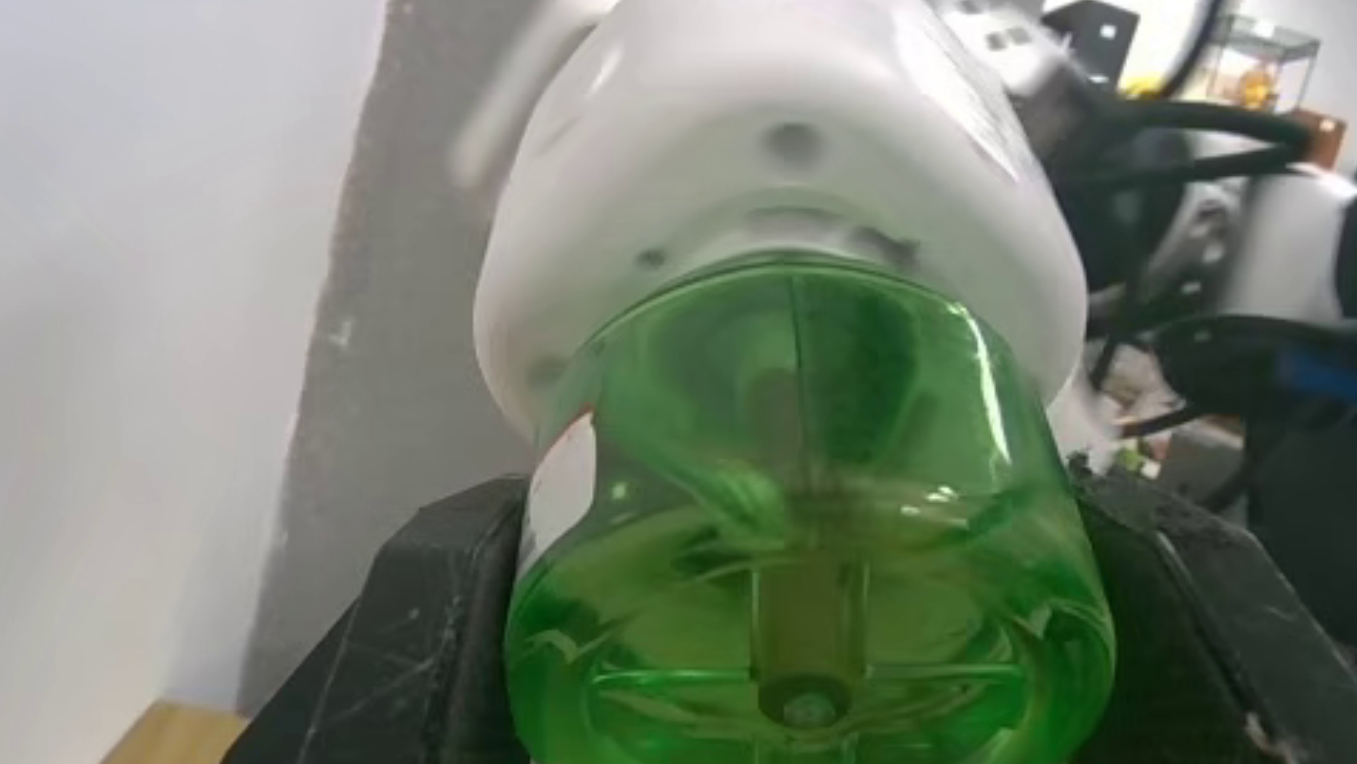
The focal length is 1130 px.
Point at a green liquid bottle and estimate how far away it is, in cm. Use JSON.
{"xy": [811, 620], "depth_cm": 7.2}
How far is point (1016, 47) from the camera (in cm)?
28.4
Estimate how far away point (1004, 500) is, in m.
0.071
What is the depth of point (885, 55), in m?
0.096
